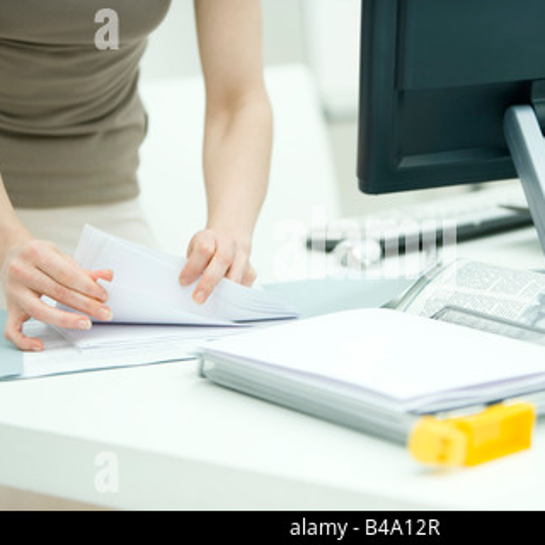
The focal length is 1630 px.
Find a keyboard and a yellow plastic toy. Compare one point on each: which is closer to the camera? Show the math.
Keyboard: at (430, 220), depth ~ 182.4 cm
Yellow plastic toy: at (472, 435), depth ~ 109.2 cm
Depths: 109.2 < 182.4
Closer to the camera: yellow plastic toy
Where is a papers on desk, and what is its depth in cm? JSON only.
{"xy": [387, 363], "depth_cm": 118.6}
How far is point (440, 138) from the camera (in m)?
1.530
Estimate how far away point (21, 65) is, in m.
1.687
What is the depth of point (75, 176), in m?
1.798
